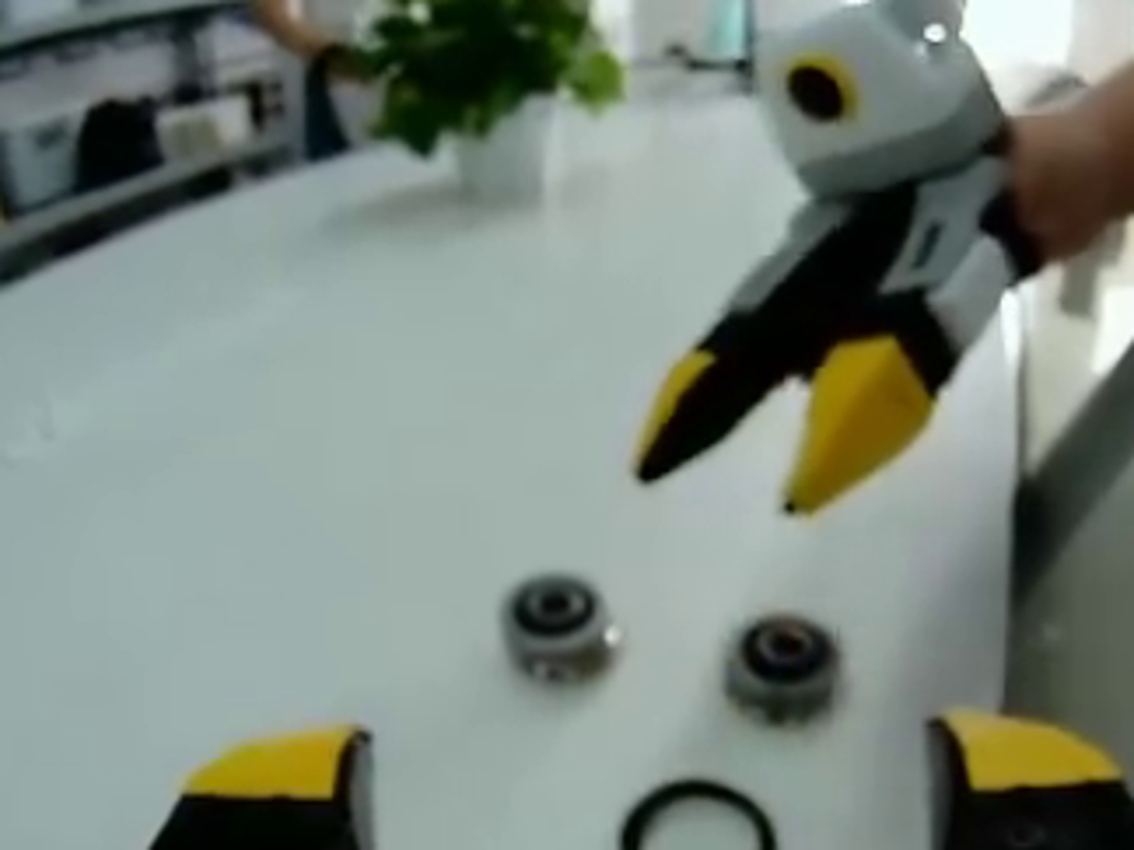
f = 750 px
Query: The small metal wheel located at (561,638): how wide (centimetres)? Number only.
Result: 3.9
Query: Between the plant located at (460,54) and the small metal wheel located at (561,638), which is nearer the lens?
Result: small metal wheel
